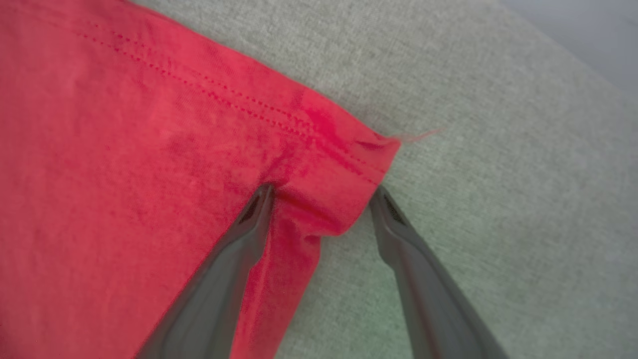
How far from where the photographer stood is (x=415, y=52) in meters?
0.099

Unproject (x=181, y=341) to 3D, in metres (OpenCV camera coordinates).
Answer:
(-0.031, 0.037, 0.053)

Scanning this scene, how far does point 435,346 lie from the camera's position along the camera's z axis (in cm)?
5.5

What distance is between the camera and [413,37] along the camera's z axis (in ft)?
0.324

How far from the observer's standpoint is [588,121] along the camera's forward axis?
0.101 meters

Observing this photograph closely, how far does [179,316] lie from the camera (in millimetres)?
57

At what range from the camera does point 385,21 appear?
0.321ft

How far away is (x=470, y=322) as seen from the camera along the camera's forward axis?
55 millimetres

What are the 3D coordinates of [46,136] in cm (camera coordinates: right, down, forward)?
(-10.9, -1.6, 9.2)

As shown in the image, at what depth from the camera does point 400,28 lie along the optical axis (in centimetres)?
9.8

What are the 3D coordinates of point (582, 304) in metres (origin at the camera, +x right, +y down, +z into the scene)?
(0.127, 0.061, 0.107)

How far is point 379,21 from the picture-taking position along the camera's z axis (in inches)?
3.85
